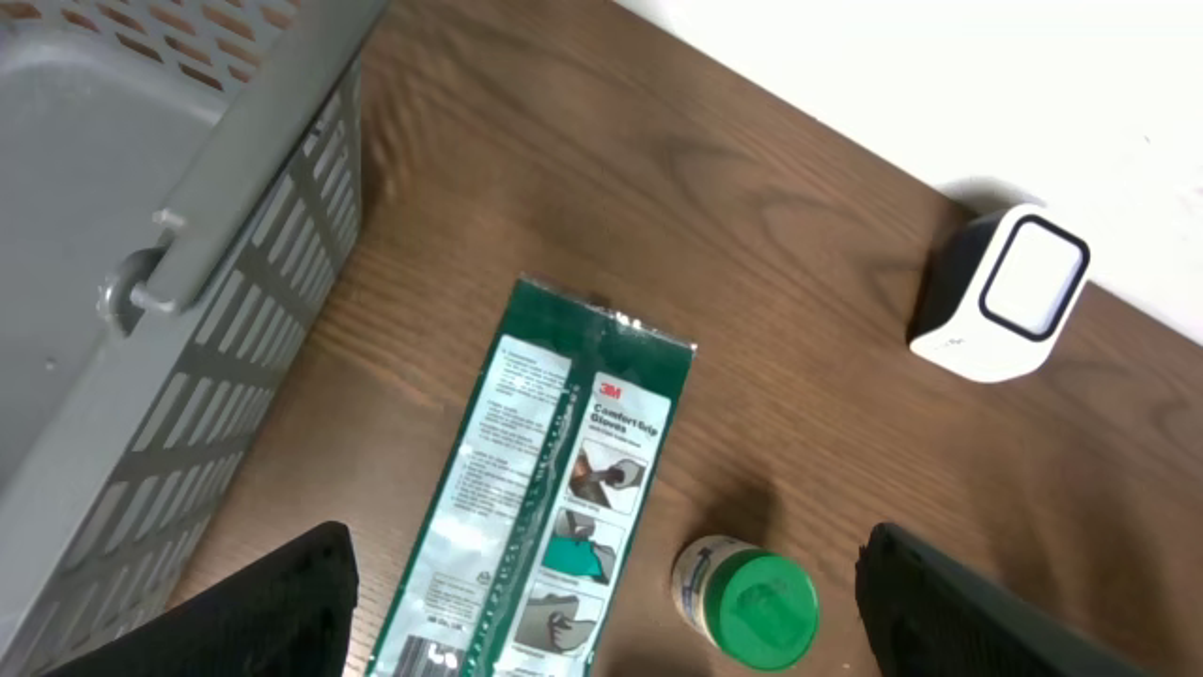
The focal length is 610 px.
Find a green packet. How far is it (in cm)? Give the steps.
Pixel: (502, 598)
Endpoints: (442, 473), (629, 545)
Size in pixels = √((629 − 442)² + (545 − 473)²) = 200 px
Physical size ≈ 13.5 cm
Distance = focal length × physical size ÷ size in pixels = 610 × 13.5 ÷ 200 = 41.2 cm
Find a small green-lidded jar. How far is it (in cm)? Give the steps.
Pixel: (745, 595)
Endpoints: (676, 566), (815, 636)
Size in pixels = √((815 − 676)² + (636 − 566)²) = 156 px
Physical size ≈ 9.7 cm
Distance = focal length × physical size ÷ size in pixels = 610 × 9.7 ÷ 156 = 37.9 cm
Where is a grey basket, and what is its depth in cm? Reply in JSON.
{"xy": [207, 222], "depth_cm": 13.8}
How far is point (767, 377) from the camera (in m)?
0.475
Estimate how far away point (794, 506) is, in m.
0.463
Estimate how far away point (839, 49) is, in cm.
45.3
